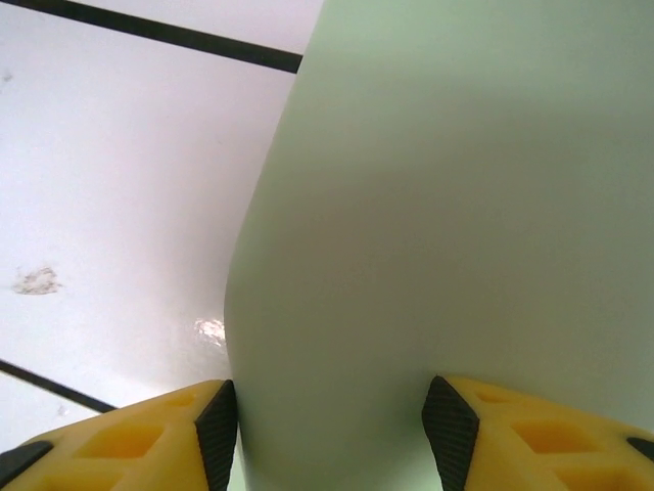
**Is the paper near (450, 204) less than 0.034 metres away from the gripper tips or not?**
No.

